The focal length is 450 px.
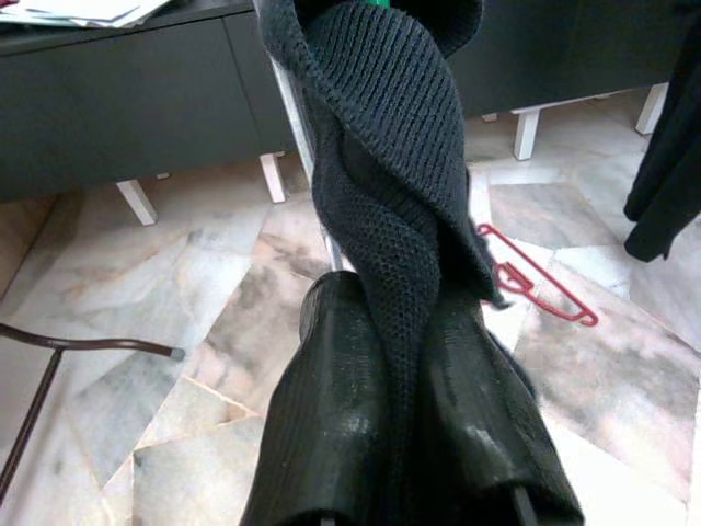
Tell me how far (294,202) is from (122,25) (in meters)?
0.59

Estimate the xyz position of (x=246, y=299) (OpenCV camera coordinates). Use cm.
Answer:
(-24.8, 9.0, 103.3)

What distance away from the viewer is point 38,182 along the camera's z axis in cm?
101.6

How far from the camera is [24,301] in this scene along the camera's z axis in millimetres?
1111

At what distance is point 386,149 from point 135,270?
4.004ft

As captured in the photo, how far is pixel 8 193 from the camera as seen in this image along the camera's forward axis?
3.371 ft

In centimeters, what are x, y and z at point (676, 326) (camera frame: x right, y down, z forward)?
(62.6, 12.6, 85.8)

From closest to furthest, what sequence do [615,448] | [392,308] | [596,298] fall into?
[392,308]
[615,448]
[596,298]

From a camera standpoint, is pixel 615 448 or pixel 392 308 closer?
pixel 392 308

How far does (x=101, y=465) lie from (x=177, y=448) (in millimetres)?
141

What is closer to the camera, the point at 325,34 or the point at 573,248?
the point at 325,34

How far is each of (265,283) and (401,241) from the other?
1.02 metres

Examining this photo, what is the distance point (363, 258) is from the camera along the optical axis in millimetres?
68

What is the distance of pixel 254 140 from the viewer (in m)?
1.02

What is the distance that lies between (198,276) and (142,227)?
0.987 ft

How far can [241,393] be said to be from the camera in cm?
86.8

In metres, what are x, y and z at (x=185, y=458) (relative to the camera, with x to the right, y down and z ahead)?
(-0.302, 0.355, 0.794)

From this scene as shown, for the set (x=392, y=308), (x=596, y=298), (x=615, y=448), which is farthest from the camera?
(x=596, y=298)

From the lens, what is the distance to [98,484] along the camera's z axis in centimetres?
77.9

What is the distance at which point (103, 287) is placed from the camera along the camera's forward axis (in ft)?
3.65

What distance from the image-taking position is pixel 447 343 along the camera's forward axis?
0.204ft

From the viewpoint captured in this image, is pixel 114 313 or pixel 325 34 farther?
pixel 114 313

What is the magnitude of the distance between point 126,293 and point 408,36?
1176 millimetres
